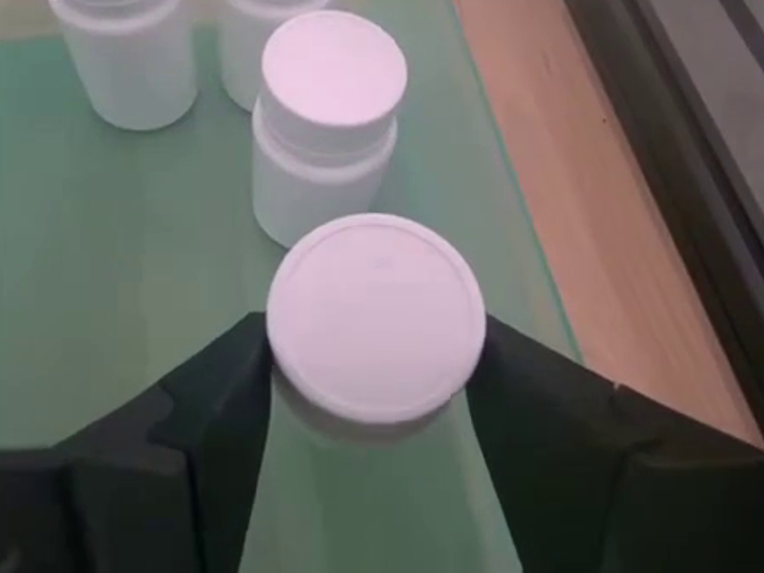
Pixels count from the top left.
- measured fingertip distance to the held bottle (m): 0.018
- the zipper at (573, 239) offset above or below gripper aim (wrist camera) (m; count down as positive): not in view
